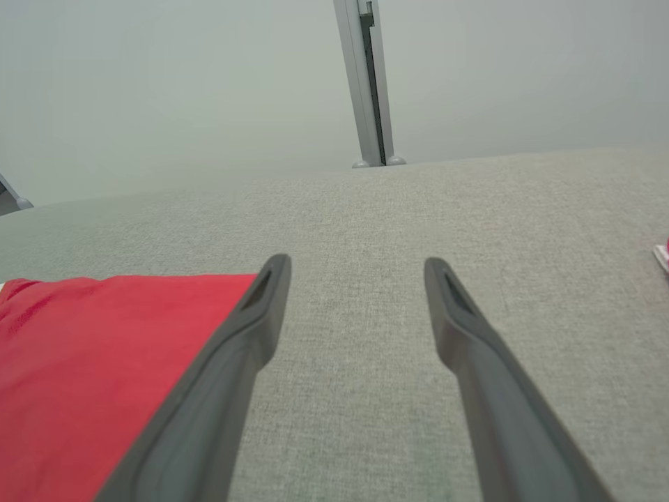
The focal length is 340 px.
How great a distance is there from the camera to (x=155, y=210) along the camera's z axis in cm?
40.0

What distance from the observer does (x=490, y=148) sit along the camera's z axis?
0.60 metres

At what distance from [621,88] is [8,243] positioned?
34.74 inches

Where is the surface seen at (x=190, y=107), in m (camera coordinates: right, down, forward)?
(-0.280, -0.281, 0.681)

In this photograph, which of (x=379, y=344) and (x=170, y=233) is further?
(x=170, y=233)

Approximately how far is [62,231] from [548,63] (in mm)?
713

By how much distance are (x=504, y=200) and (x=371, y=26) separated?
1.405 feet

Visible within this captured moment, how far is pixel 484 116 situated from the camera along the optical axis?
573mm

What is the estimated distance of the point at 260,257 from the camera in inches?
10.52

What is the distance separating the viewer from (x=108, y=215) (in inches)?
16.48

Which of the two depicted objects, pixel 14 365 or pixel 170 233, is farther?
pixel 170 233

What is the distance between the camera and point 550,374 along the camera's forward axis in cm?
14.9

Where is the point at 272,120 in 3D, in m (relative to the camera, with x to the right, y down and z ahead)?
(-0.118, -0.251, 0.662)

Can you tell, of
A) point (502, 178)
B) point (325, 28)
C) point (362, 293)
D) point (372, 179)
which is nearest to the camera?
point (362, 293)

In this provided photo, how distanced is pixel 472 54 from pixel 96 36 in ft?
2.21

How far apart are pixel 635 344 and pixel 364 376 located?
0.434 ft

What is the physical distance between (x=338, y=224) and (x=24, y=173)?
3.339ft

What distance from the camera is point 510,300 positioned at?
0.606 feet

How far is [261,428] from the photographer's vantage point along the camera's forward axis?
0.16m

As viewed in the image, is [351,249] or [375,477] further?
[351,249]

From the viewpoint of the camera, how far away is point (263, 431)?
0.16 metres

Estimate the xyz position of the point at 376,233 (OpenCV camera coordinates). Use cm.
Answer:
(3.3, -1.4, 26.0)

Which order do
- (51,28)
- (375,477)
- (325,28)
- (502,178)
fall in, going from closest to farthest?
1. (375,477)
2. (502,178)
3. (325,28)
4. (51,28)
